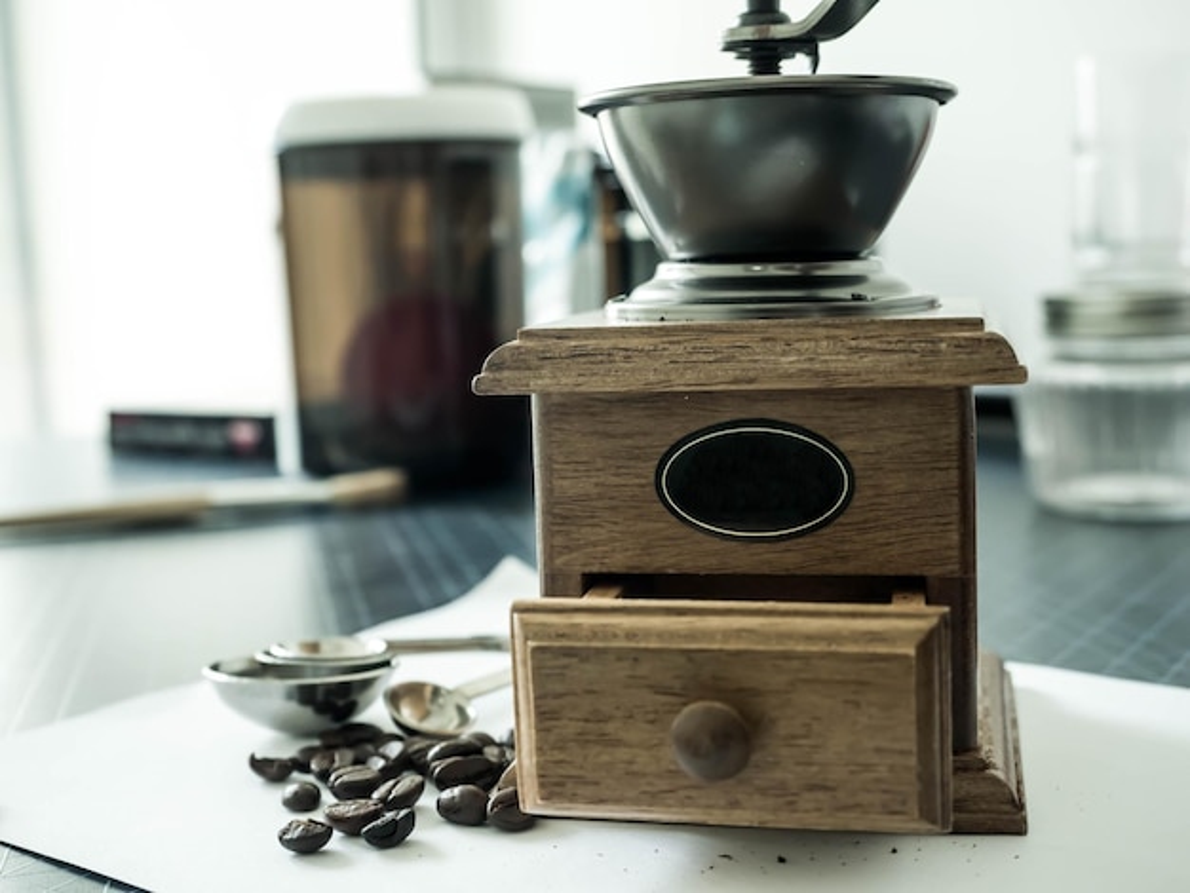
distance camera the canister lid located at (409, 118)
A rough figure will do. around 100 cm
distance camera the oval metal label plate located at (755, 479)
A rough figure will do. around 58 cm
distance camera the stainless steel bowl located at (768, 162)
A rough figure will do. around 57 cm
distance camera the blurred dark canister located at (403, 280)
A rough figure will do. around 101 cm
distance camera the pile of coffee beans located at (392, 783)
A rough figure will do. around 61 cm
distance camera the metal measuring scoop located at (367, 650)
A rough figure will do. around 70 cm
